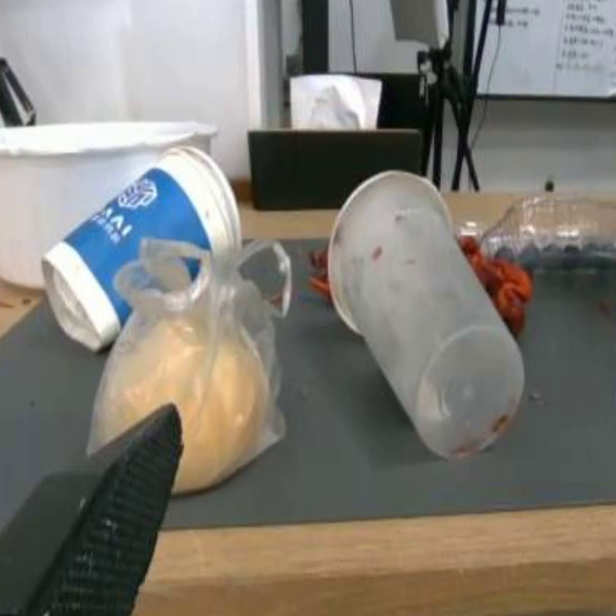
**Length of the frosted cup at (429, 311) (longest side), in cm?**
15 centimetres.

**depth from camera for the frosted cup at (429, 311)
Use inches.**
10 inches.

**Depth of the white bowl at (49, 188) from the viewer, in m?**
0.40 metres.

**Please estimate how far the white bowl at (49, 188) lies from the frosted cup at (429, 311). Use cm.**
31 centimetres.

